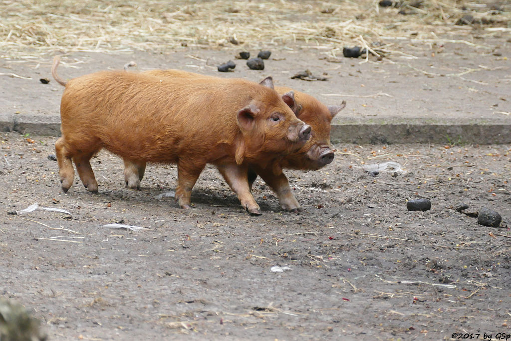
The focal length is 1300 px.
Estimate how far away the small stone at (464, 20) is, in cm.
2539.1
